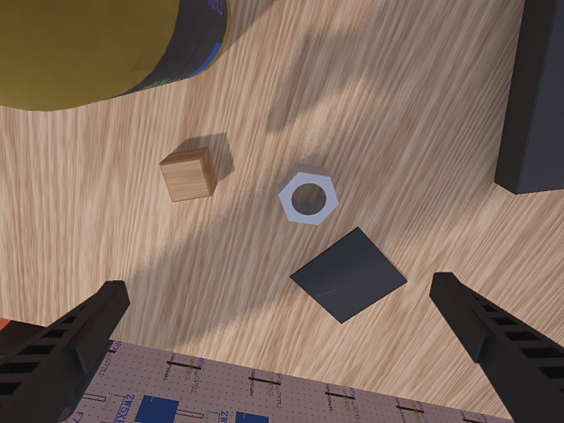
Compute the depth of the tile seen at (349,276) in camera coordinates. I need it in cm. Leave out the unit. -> 23.5
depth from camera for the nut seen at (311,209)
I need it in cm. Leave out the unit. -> 20.4
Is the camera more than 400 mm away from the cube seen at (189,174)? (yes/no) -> no
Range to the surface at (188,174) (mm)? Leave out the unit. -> 177
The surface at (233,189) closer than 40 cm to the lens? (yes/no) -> yes
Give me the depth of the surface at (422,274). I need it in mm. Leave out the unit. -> 238
